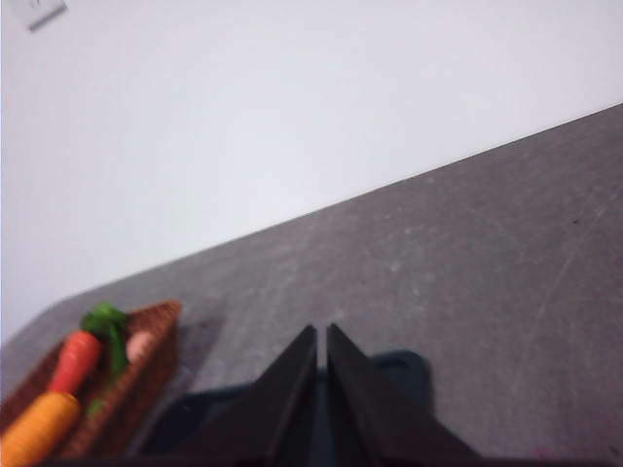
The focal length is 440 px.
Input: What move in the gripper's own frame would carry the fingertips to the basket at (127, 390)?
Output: Left: 18.0 cm / down: 21.5 cm / forward: 22.7 cm.
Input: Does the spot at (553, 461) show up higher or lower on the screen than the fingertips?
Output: Lower.
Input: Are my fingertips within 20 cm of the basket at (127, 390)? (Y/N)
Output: N.
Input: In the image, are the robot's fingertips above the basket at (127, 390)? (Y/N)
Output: Y.
